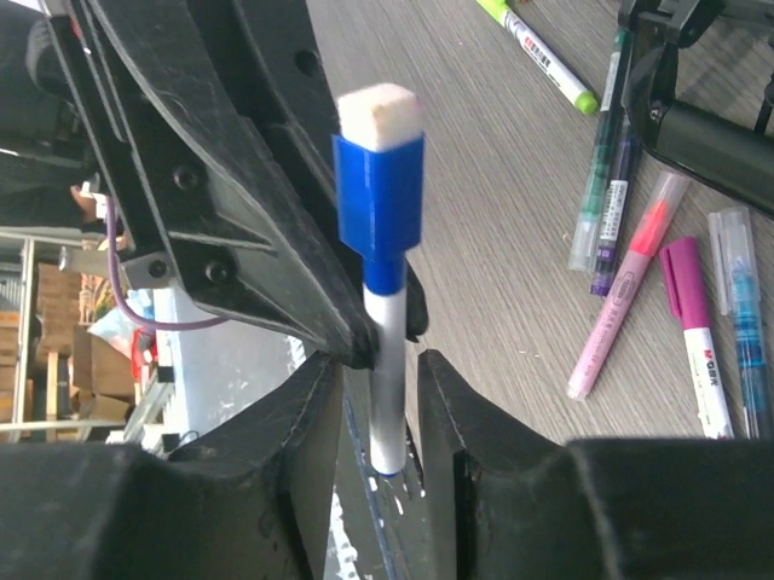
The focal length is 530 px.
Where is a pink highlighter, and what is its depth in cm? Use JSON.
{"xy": [674, 181], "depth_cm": 23.6}
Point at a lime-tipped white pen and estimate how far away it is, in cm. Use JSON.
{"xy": [566, 81], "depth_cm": 28.8}
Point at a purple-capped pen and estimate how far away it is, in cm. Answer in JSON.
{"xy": [627, 151], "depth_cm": 25.6}
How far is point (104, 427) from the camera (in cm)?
340.2
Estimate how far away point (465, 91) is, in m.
0.364
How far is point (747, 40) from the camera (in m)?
0.224
